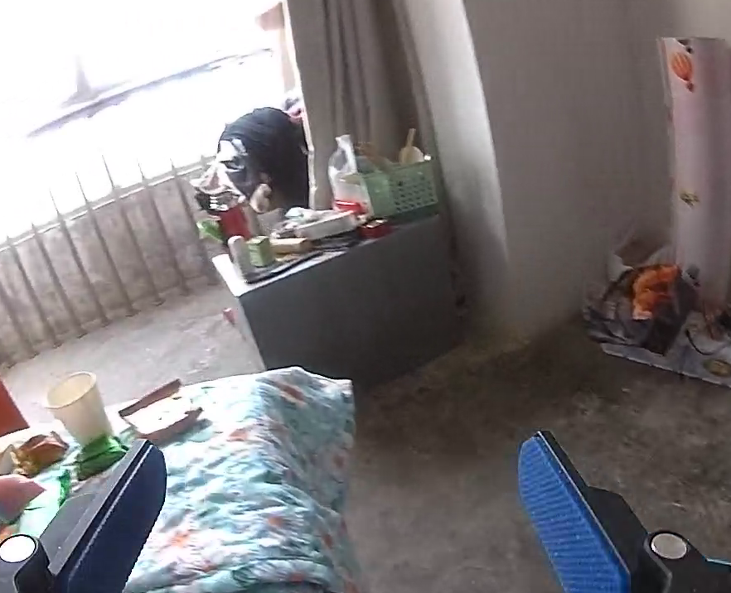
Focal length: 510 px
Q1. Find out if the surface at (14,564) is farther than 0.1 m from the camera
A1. no

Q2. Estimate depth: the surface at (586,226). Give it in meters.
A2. Roughly 1.390 m.

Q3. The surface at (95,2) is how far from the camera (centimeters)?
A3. 195.2 cm, roughly.

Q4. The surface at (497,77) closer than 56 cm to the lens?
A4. no

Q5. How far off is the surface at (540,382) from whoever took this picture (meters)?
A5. The surface at (540,382) sits about 1.256 m away.

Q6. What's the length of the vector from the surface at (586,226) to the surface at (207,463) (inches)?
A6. approx 50.0 in

